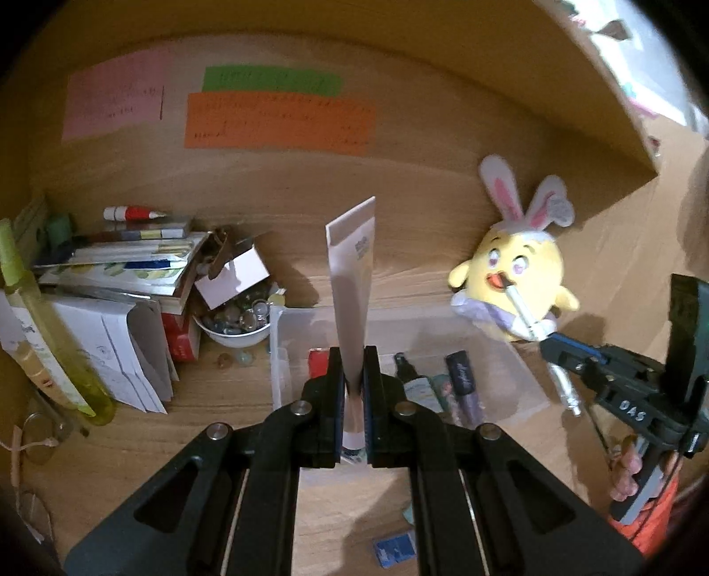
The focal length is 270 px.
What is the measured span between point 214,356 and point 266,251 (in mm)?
143

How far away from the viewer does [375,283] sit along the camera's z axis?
41.0 centimetres

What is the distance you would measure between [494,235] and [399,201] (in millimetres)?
154

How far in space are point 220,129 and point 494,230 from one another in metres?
0.38

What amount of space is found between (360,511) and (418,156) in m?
0.39

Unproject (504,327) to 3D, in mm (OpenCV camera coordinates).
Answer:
(197, 55, 316)

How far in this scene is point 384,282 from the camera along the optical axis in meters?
0.41

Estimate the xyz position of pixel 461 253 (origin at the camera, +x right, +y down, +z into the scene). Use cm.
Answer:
(18.2, -5.4, 43.1)

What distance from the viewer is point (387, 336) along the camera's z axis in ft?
1.01

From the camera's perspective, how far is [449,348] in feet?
1.16

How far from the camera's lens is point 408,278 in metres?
0.42

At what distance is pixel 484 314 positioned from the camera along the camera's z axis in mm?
332

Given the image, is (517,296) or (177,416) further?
(517,296)

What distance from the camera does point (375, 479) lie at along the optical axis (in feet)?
0.66

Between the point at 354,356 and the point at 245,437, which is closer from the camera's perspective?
the point at 245,437

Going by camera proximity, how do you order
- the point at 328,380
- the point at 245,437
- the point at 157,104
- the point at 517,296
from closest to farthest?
the point at 245,437 < the point at 328,380 < the point at 157,104 < the point at 517,296

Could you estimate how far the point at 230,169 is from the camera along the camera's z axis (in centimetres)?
25.2
